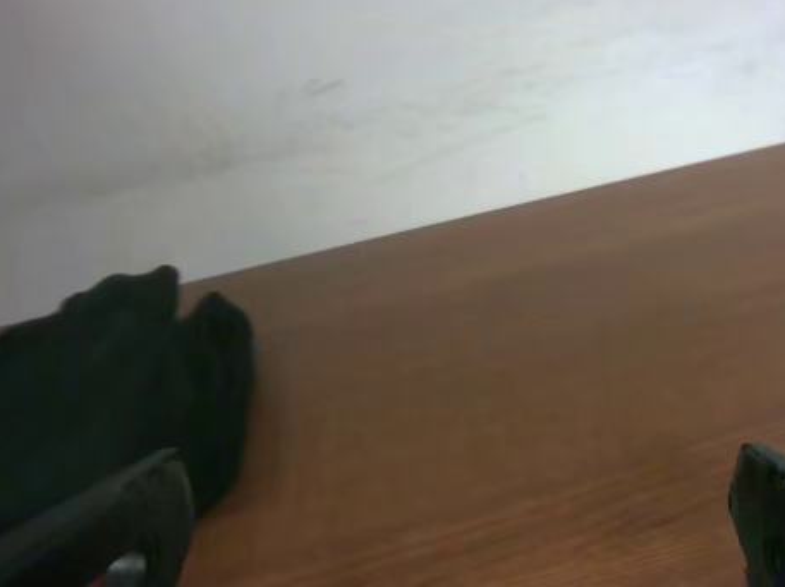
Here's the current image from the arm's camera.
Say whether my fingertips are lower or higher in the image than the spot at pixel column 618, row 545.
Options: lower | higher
higher
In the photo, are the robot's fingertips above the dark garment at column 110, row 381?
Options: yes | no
no
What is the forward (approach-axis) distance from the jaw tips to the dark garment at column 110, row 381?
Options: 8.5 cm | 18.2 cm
18.2 cm
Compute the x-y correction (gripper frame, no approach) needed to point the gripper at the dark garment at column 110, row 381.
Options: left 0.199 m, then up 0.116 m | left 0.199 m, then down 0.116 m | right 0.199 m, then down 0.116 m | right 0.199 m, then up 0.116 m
left 0.199 m, then down 0.116 m
